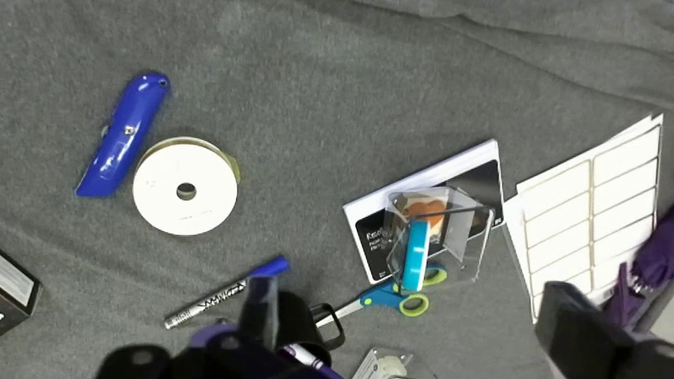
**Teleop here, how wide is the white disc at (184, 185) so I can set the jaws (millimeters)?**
101mm

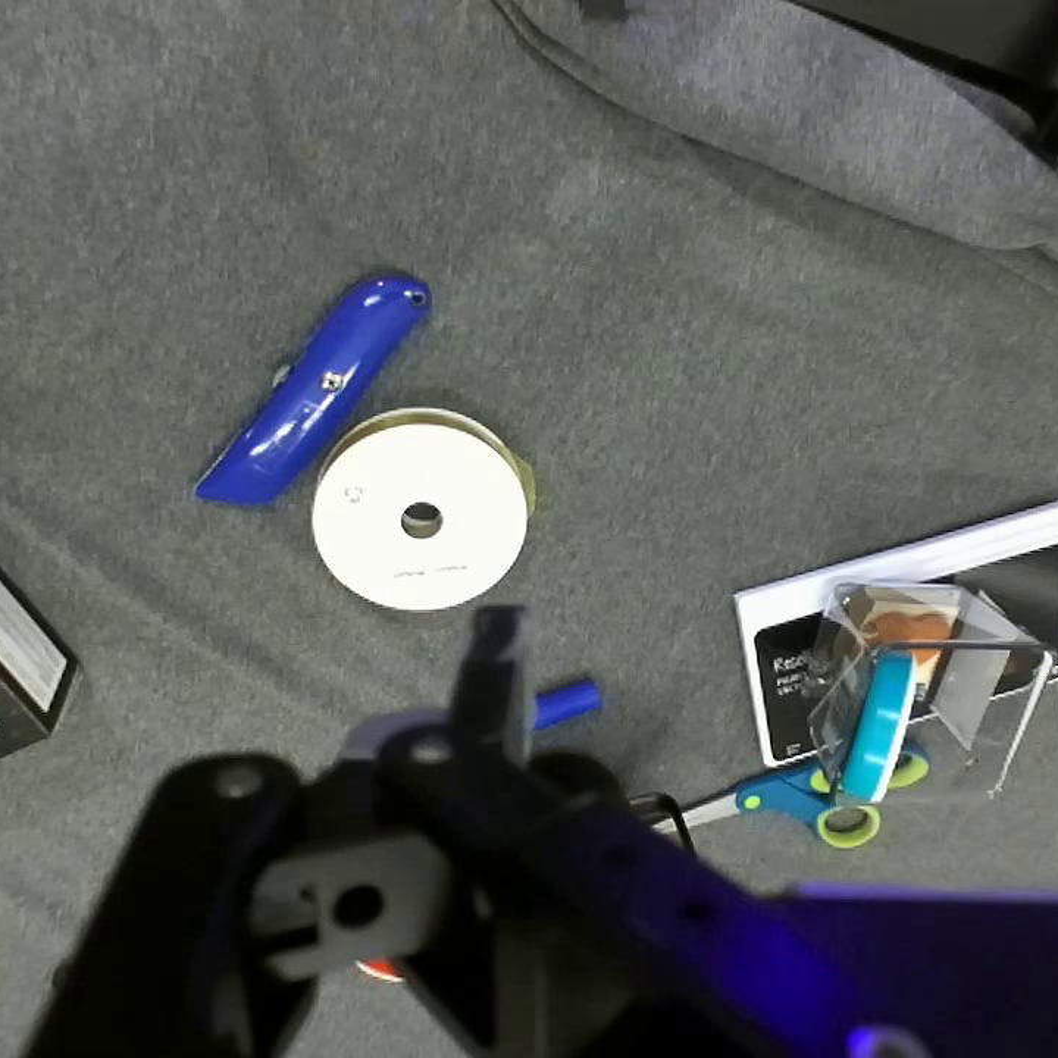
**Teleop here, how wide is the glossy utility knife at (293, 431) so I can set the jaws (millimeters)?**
33mm

